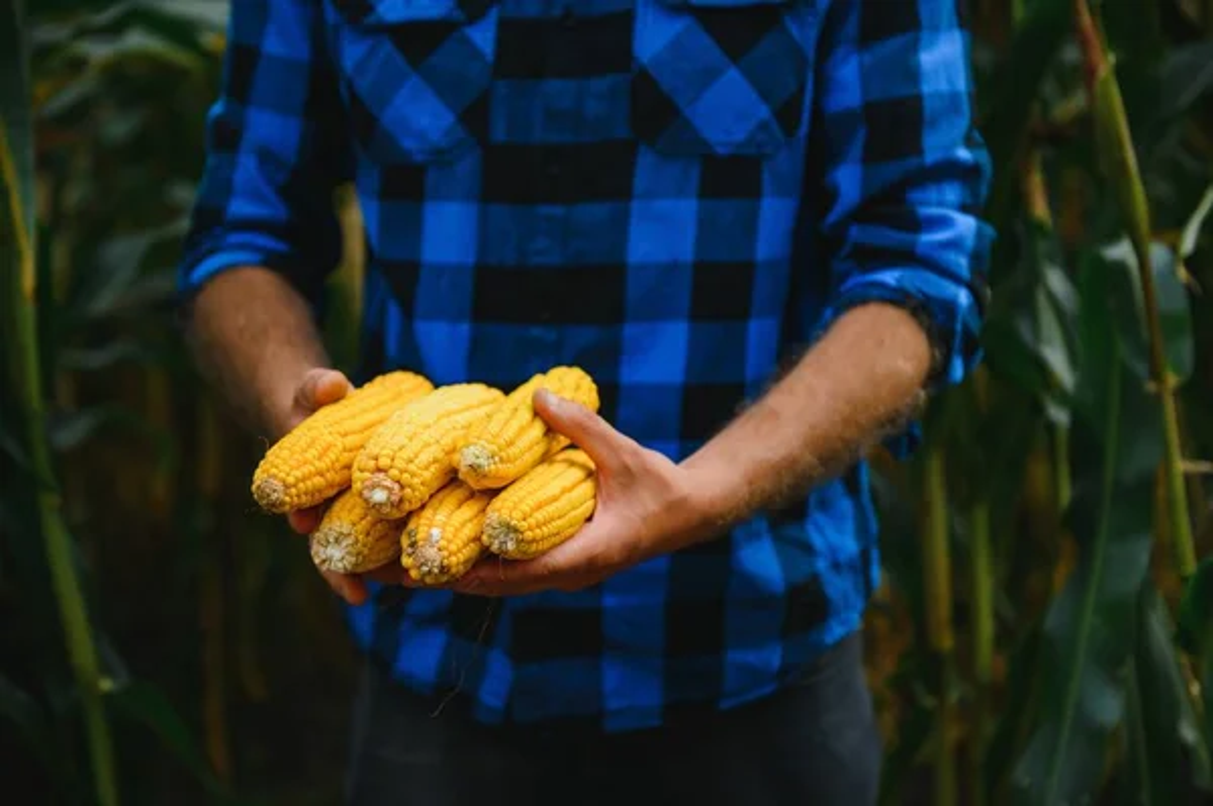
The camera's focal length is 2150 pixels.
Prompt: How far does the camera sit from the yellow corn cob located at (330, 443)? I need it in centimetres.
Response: 139.6cm

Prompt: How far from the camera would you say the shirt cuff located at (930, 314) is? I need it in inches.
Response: 61.6in

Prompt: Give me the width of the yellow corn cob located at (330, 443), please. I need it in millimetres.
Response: 48mm

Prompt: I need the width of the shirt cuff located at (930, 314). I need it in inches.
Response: 4.2in

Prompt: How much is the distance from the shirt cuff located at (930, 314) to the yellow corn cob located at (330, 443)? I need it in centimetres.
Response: 45.8cm

